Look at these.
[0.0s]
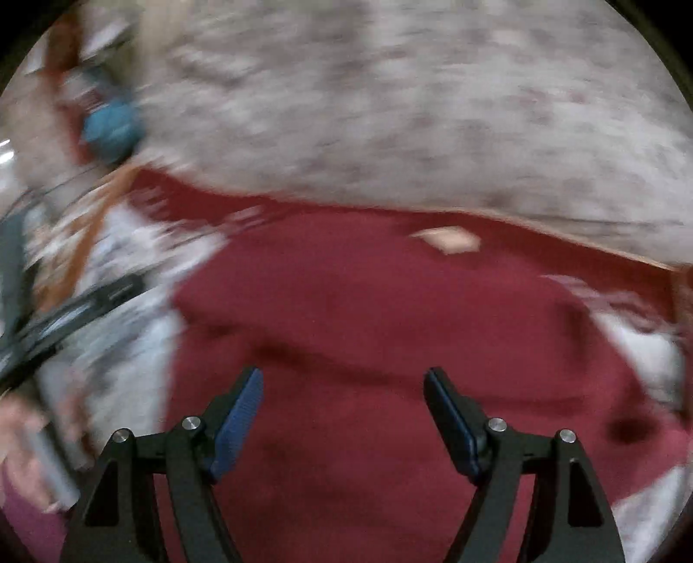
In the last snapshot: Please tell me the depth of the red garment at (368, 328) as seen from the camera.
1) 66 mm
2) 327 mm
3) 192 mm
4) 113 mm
3
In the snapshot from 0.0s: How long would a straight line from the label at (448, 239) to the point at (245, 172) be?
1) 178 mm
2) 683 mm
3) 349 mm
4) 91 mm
3
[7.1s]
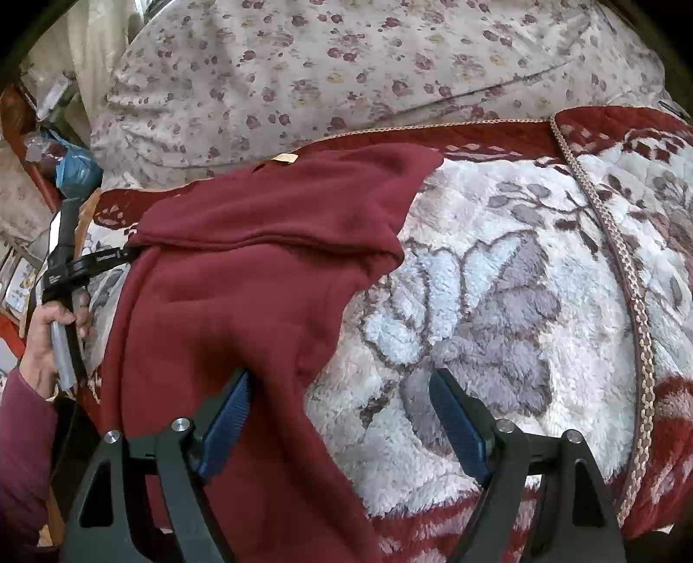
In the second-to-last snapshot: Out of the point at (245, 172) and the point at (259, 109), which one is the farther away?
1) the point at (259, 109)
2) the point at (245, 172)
2
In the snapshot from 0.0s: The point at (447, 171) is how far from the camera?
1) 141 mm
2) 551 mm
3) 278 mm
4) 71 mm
3
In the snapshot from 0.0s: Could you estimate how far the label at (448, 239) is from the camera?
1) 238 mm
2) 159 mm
1
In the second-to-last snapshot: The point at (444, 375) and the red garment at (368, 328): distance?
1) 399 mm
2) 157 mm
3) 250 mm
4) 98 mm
4
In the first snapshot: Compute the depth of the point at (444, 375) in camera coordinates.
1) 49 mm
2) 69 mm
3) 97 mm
3
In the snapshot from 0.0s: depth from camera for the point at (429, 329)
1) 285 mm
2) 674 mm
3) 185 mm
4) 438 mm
3
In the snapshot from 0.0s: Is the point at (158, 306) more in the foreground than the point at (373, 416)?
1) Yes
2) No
2
